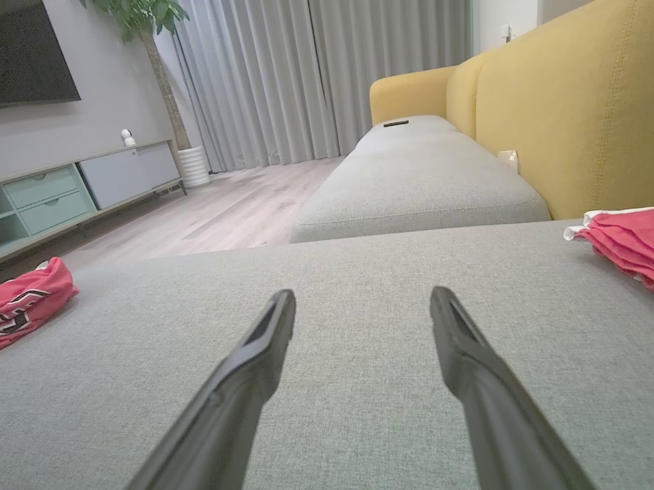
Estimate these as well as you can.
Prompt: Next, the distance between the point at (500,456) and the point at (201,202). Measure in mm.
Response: 3054

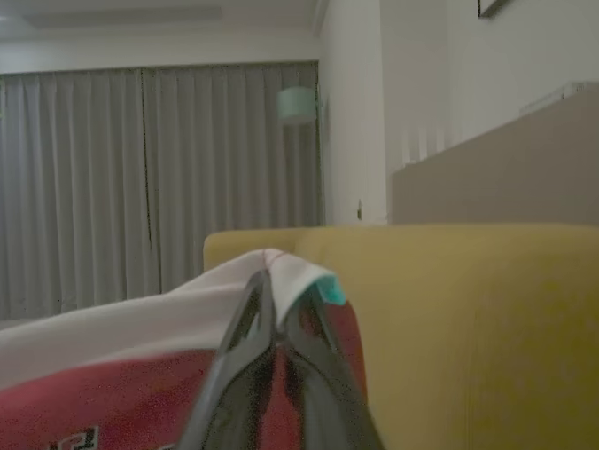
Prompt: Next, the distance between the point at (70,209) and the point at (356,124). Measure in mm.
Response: 2665

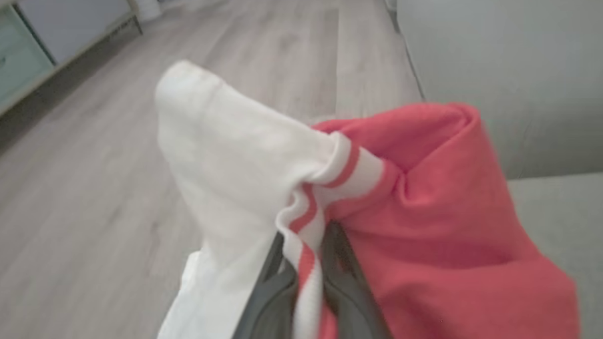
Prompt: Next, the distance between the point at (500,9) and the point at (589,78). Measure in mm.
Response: 274

